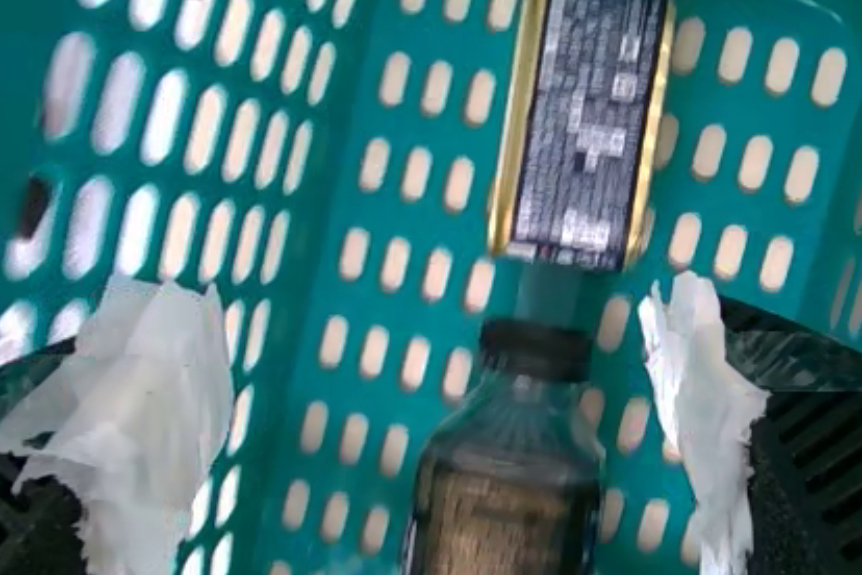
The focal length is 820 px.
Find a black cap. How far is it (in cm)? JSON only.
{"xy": [534, 351], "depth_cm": 27.2}
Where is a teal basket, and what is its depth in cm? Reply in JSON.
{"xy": [257, 40], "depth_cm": 26.2}
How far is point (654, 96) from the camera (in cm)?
26.1
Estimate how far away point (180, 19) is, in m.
0.23
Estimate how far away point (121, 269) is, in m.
0.23
